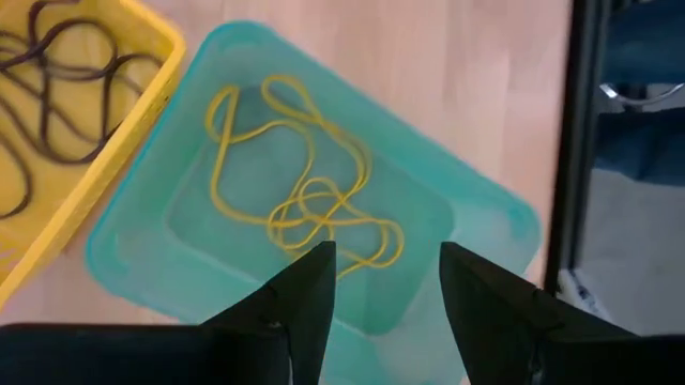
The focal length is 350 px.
**Question:** Which one is less deep in the scene, point (85, 20) or point (516, 289)?
**Answer:** Point (516, 289).

**Question:** Distance of point (472, 41) from the lens?
**Answer:** 0.230 m.

**Question:** How far away does point (119, 143) sit from the point where this was shot?
**Answer:** 0.142 m.

**Question:** How far away from the viewer does point (412, 86) sit?
**Answer:** 0.225 m.

**Question:** Point (375, 169) is how far from the camera?
**Answer:** 0.225 m.

**Question:** Find the depth of point (31, 182).
**Answer:** 0.185 m.

**Question:** Using depth, how far is point (85, 20) from point (412, 86)?
**Answer:** 0.187 m.

